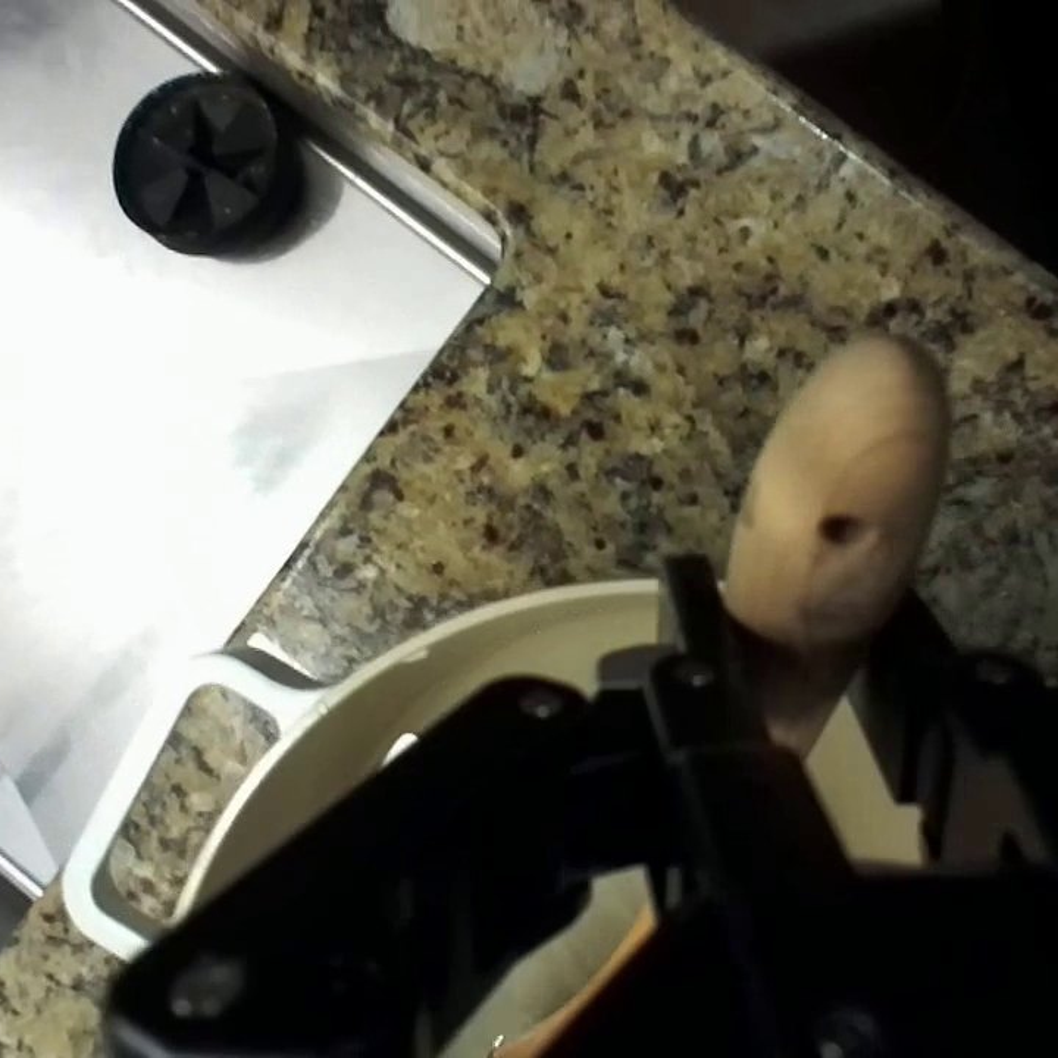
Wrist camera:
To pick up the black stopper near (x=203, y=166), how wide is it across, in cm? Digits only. 8.7
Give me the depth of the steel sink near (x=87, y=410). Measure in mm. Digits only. 535
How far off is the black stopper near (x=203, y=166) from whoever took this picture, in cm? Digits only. 49.4
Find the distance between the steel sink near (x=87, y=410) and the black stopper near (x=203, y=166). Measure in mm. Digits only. 136
